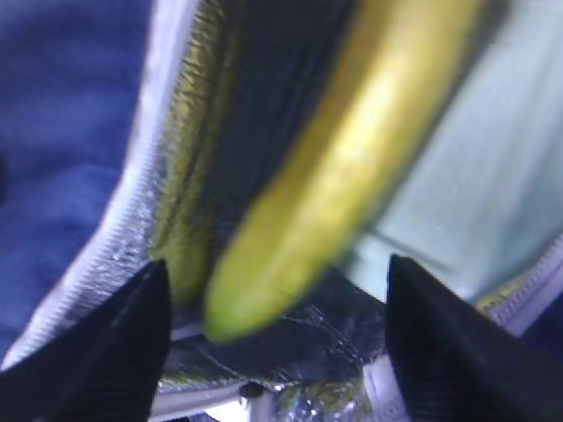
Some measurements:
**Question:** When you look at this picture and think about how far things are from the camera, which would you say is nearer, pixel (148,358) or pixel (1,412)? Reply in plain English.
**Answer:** Of pixel (148,358) and pixel (1,412), nearest the camera position is pixel (1,412).

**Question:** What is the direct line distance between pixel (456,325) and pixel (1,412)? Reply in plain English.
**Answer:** Taking depth into account, pixel (456,325) and pixel (1,412) are 2.9 in apart.

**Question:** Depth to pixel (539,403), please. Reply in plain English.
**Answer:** Measured from the camera, pixel (539,403) is 2.5 in away.

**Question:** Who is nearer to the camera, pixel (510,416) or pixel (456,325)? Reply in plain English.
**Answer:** Comparing how far pixel (510,416) and pixel (456,325) are from the camera, the nearer is pixel (510,416).

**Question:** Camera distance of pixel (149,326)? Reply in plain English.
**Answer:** Relative to the camera, pixel (149,326) sits at a depth of 4.1 in.

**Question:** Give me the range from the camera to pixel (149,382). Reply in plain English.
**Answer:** Looking through the camera, pixel (149,382) is about 4.1 in away.

